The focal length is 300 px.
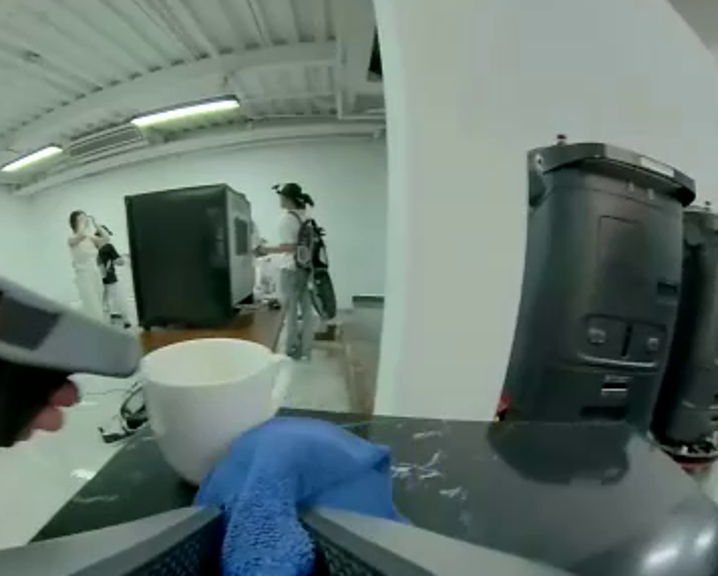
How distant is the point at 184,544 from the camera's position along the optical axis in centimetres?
5.5

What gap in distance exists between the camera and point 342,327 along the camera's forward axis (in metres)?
3.219

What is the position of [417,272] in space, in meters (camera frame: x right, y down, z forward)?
(0.108, -0.029, 0.595)

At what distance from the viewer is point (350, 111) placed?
357.6 cm

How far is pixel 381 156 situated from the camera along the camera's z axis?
4.340m

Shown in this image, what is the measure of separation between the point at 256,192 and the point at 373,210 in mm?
1620

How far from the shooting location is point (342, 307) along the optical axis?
452.0 cm

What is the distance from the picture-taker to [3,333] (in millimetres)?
69

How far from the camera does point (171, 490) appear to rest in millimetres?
141

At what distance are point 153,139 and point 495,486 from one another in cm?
479.5

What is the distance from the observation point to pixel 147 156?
3532 millimetres

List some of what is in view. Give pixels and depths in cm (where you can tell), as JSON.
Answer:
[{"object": "cloth", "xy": [268, 522]}, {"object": "mug", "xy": [204, 391], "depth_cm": 12.5}]

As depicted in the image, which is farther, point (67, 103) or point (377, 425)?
point (67, 103)

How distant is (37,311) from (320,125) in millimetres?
4255

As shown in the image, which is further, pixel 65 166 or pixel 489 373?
pixel 65 166

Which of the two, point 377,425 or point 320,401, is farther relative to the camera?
point 320,401

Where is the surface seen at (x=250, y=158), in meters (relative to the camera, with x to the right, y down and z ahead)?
(-1.392, -1.850, 4.010)

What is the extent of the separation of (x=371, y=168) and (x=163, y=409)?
456.3cm
